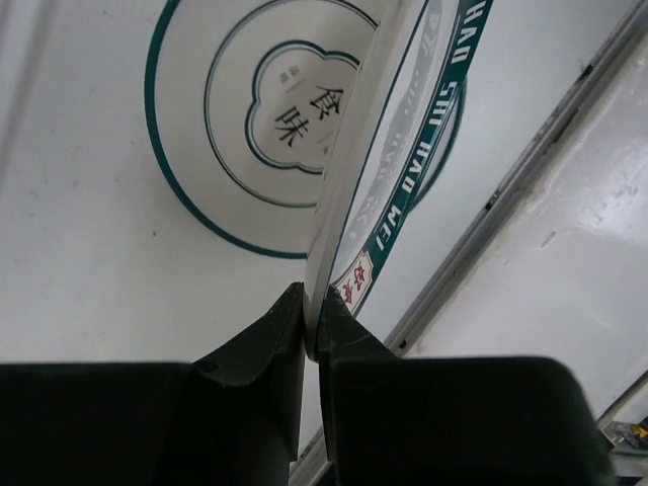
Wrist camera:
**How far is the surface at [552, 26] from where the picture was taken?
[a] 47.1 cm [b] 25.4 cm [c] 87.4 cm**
[b]

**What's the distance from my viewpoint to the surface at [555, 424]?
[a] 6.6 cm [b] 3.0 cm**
[b]

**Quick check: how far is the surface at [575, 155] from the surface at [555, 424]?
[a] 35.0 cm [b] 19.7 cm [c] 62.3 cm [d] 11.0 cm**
[a]

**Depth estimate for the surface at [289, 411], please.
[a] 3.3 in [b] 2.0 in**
[a]

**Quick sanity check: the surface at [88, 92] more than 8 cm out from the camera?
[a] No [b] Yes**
[b]

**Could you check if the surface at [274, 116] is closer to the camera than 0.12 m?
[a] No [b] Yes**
[a]

